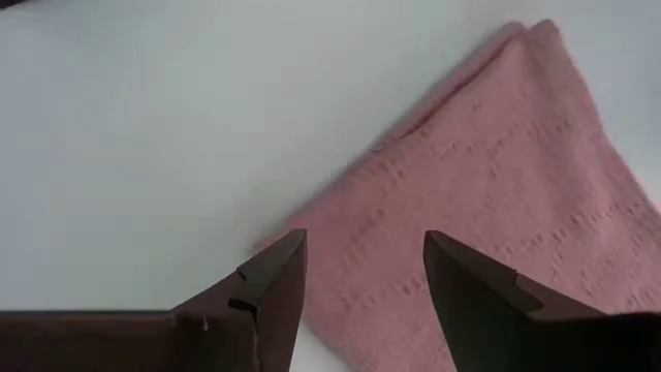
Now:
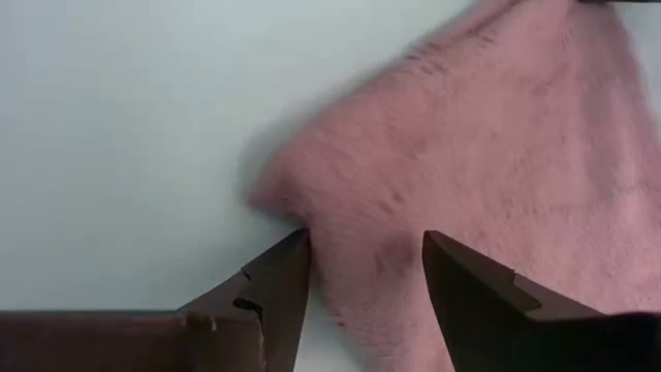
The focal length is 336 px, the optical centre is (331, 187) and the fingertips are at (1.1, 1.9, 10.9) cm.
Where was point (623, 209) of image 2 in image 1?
[593, 234]
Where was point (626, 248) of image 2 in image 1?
[602, 267]
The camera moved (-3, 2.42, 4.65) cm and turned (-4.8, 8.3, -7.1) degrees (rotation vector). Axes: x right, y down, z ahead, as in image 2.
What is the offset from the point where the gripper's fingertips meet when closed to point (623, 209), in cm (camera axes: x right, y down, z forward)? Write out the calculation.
Same point in image 1: (593, 234)
Lens distortion: small
Without the rotation = (593, 234) rotated by (4.8, -8.3, 7.1) degrees = (515, 229)
Parallax in x = 515 - 623 = -108 px
Pixels from centre = 515 - 331 = 184 px
Depth = (focal length * move right - pixels from centre * move ahead) / parallax = (336 * (-3) - 184 * 4.65) / (-108) = (-1008 - 855.6) / (-108) = -1863.6 / (-108) = 17.3 cm
Right of the camera: about 15.3 cm
Down from the camera: about 1.1 cm
From the fingertips = (right, down, depth) - fingertips = (15.3, 1.1, 17.3) - (1.1, 1.9, 10.9) = (14.2, -0.8, 6.4) cm
Would closing now pinch that exact spot? no
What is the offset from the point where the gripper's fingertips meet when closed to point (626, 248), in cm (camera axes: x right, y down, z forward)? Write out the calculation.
Same point in image 1: (602, 267)
Lens distortion: small
Without the rotation = (602, 267) rotated by (4.8, -8.3, 7.1) degrees = (517, 258)
Parallax in x = 517 - 626 = -109 px
Pixels from centre = 517 - 331 = 186 px
Depth = (focal length * move right - pixels from centre * move ahead) / parallax = (336 * (-3) - 186 * 4.65) / (-109) = (-1008 - 864.9) / (-109) = -1872.9 / (-109) = 17.2 cm
Right of the camera: about 15.3 cm
Down from the camera: about 3.2 cm
From the fingertips = (right, down, depth) - fingertips = (15.3, 3.2, 17.2) - (1.1, 1.9, 10.9) = (14.2, 1.3, 6.3) cm
Would closing now pinch that exact spot? no
